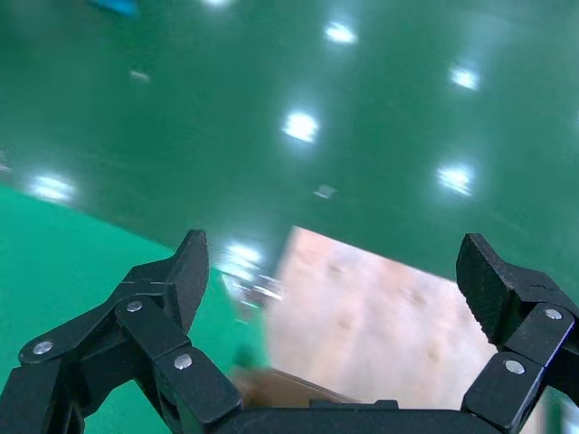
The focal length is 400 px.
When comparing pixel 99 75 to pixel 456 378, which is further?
pixel 99 75

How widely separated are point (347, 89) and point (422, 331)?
48.7 cm

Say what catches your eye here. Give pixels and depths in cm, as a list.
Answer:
- wooden board (360, 316): 57.7 cm

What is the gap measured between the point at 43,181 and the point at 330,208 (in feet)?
1.543

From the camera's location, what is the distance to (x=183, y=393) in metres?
0.075

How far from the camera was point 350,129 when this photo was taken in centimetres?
74.3

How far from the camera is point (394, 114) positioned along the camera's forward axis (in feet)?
2.522

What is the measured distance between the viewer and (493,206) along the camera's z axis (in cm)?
68.3

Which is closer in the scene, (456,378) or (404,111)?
(456,378)

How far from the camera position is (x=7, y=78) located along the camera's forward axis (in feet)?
2.476

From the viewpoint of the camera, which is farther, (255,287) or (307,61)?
(307,61)

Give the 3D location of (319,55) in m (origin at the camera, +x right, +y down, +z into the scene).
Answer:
(0.065, -0.340, 0.830)

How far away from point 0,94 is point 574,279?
1052 mm

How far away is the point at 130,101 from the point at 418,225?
0.566 meters

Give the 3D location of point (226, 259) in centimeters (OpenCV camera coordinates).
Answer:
(-9.5, 6.5, 61.3)

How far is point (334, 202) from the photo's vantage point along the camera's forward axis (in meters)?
0.669

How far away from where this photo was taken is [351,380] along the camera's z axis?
536 mm

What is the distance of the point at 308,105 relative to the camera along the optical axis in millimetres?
766
